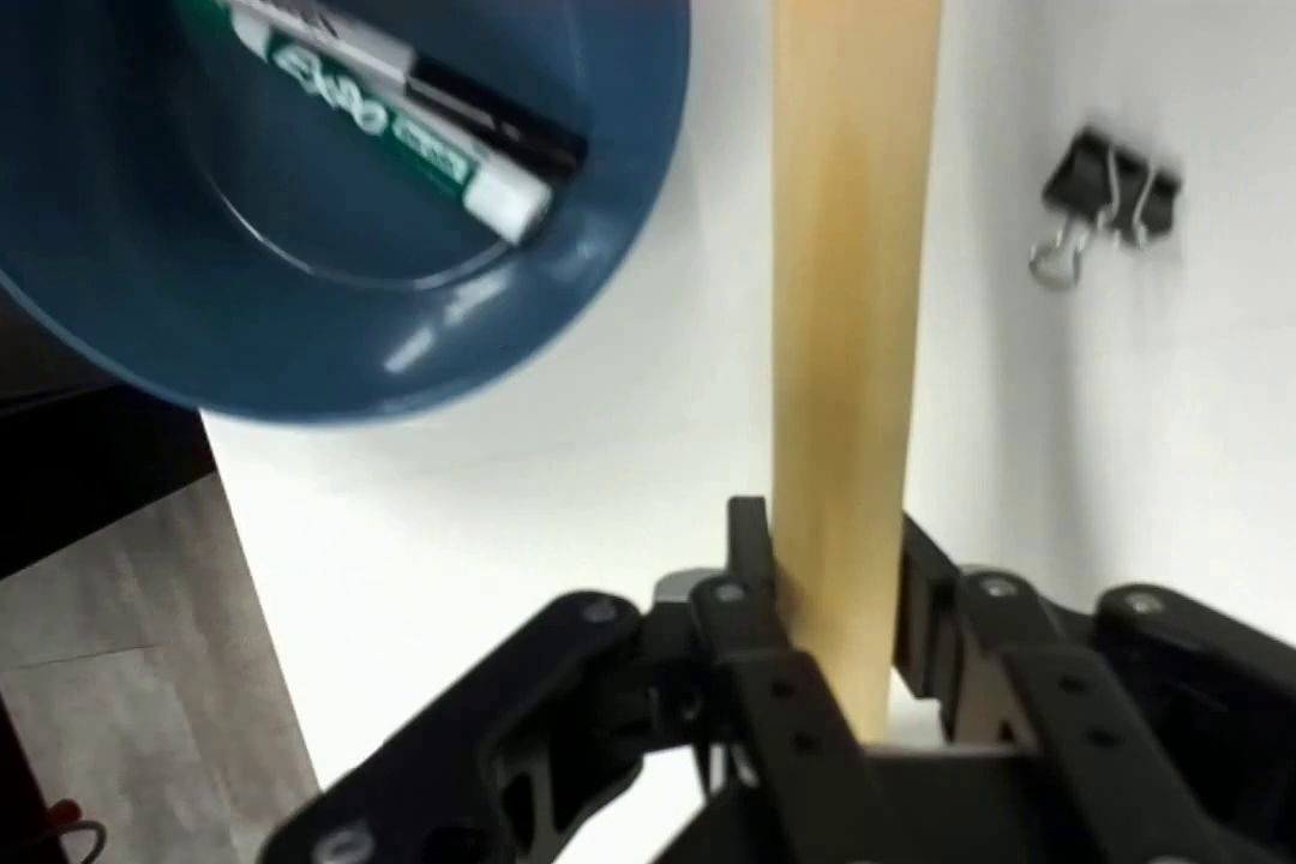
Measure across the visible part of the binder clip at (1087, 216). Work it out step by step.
Real size ≈ 3.1 cm
Edge pixels: (1043, 192), (1144, 248)
Apparent size = √((1144 - 1043)² + (248 - 192)²) = 115 px
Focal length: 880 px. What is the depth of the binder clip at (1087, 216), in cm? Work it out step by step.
Distance from the camera = focal length · real size / apparent size = 880 · 3.1 / 115 = 23.7 cm
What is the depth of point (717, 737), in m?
0.100
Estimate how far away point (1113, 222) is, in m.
0.228
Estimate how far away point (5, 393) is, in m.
1.157
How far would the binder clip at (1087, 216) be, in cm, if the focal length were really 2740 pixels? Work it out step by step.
Distance from the camera = focal length · real size / apparent size = 2740 · 3.1 / 115 = 73.9 cm
